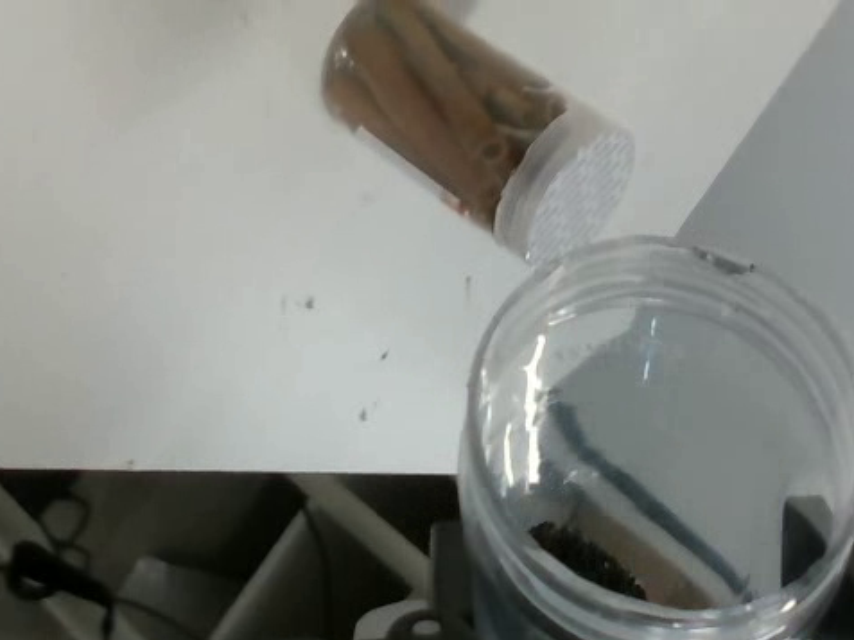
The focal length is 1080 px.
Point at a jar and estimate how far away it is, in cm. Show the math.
Pixel: (521, 156)
Endpoints: (336, 35), (607, 217)
Span in pixels = sqrt((607 - 336)^2 + (217 - 35)^2) = 326 px
Actual span ≈ 13.4 cm
Depth = focal length * actual span / span in pixels = 1080 * 13.4 / 326 = 44.4 cm
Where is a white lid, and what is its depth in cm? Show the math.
Pixel: (567, 183)
Endpoints: (524, 256), (607, 120)
Span in pixels = sqrt((607 - 524)^2 + (256 - 120)^2) = 159 px
Actual span ≈ 5.9 cm
Depth = focal length * actual span / span in pixels = 1080 * 5.9 / 159 = 40.1 cm
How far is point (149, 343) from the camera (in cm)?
47.9
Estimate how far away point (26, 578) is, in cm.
80.3
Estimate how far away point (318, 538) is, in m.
1.436
